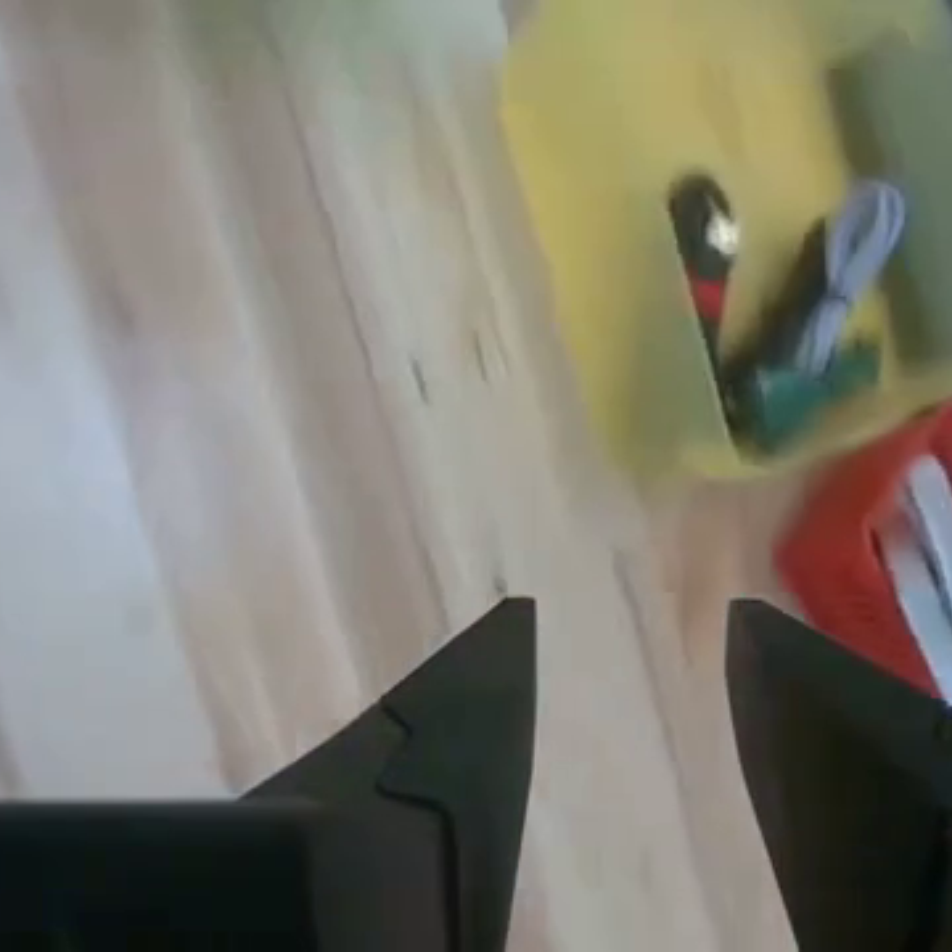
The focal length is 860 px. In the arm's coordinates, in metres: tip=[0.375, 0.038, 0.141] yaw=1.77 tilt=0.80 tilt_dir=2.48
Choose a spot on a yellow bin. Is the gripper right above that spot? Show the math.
Yellow bin: pixel (762, 212)
Going straight down, the gripper lands at: (228, 605)
Gap right in the picture ≈ 0.247 m
Gap up in the picture ≈ 0.188 m
Picture right, in the arm's axes = (cos(yaw), sin(yaw)) = (cos(1.77), sin(1.77)) = (-0.198, 0.980)
Picture up, in the arm's axes = (-sin(yaw), cos(yaw)) = (-0.980, -0.198)
Move = gap right × picture right + gap up × picture up = 0.247 × (-0.198, 0.980) + 0.188 × (-0.980, -0.198) = (-0.233, 0.205) m
Target = tip + move = (0.375, 0.038) + (-0.233, 0.205) = (0.142, 0.243) m
Length of the move = √((-0.233)² + 0.205²) = 0.310 m
Lined up (within 0.02 m)? 0.310 ≥ 0.02, so no
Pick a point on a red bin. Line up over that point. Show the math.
Red bin: pixel (924, 569)
Going straight down, the gripper lands at: (228, 605)
Gap right in the picture ≈ 0.251 m
Gap up in the picture ≈ 0.014 m
Picture right, in the arm's axes = (cos(yaw), sin(yaw)) = (cos(1.77), sin(1.77)) = (-0.198, 0.980)
Picture up, in the arm's axes = (-sin(yaw), cos(yaw)) = (-0.980, -0.198)
Move = gap right × picture right + gap up × picture up = 0.251 × (-0.198, 0.980) + 0.014 × (-0.980, -0.198) = (-0.063, 0.243) m
Target = tip + move = (0.375, 0.038) + (-0.063, 0.243) = (0.312, 0.281) m
Length of the move = √((-0.063)² + 0.243²) = 0.251 m
Already lined up (within 0.02 m)? 0.251 ≥ 0.02, so no
